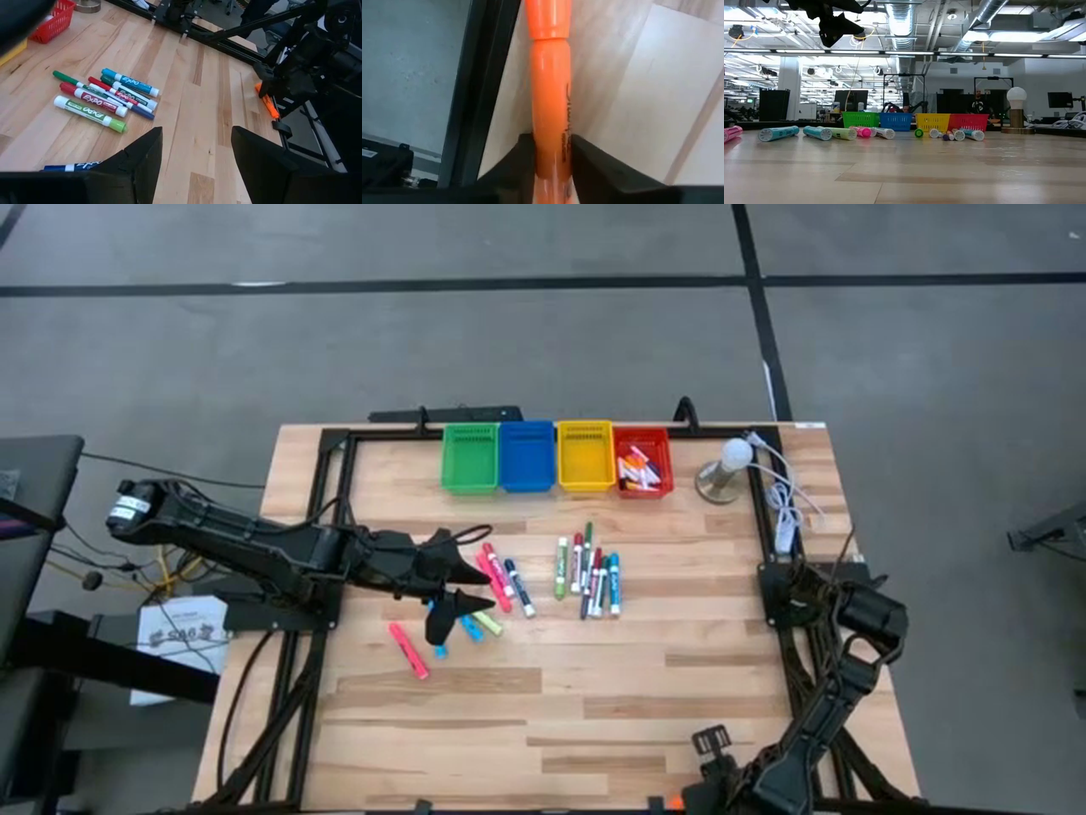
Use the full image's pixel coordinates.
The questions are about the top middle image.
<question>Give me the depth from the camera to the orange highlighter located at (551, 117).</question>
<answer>3.2 in</answer>
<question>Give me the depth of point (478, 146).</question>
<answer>3.7 in</answer>
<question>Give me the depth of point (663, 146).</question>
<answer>4.0 in</answer>
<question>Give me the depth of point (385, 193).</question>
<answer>1.3 in</answer>
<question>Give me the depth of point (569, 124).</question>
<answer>3.4 in</answer>
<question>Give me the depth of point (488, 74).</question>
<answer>3.3 in</answer>
